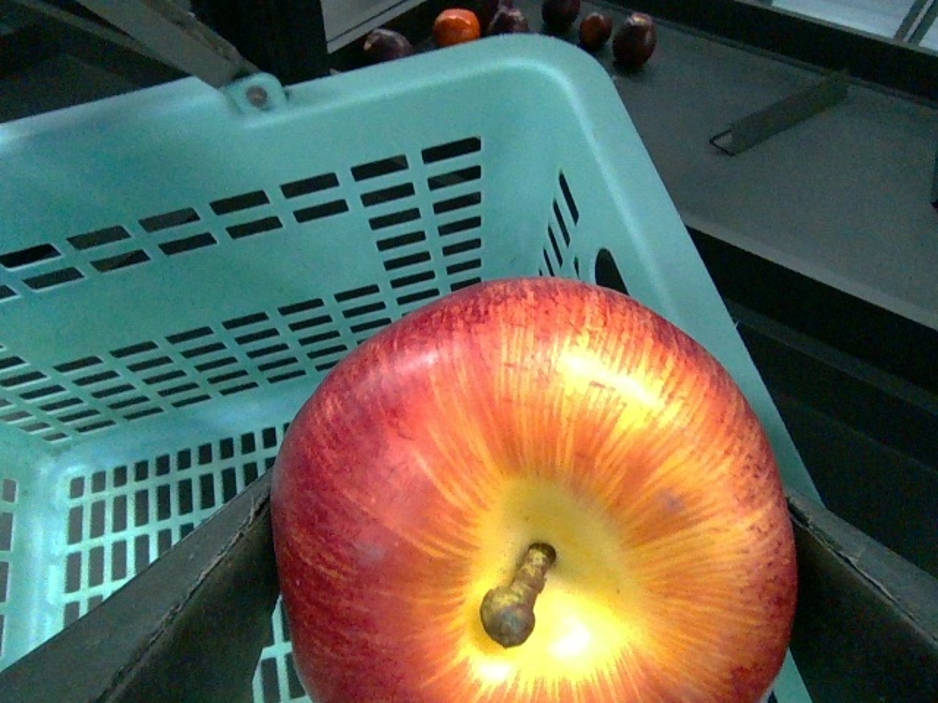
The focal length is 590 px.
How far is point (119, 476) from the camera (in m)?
0.339
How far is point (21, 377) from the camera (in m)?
0.287
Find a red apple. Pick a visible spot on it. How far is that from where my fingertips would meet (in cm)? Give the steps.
Where the fingertips would meet: pixel (515, 489), depth ≈ 10.0 cm
Red apple: pixel (535, 500), depth ≈ 7.1 cm
Ahead = object depth − fingertip depth = 7.1 − 10.0 = -2.9 cm
Right of the fingertips ≈ 0.0 cm
Down from the fingertips ≈ -0.5 cm
Distance = √(ahead² + right² + down²) = √((-2.9)² + 0.0² + (-0.5)²) = 2.9 cm
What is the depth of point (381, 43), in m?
0.953
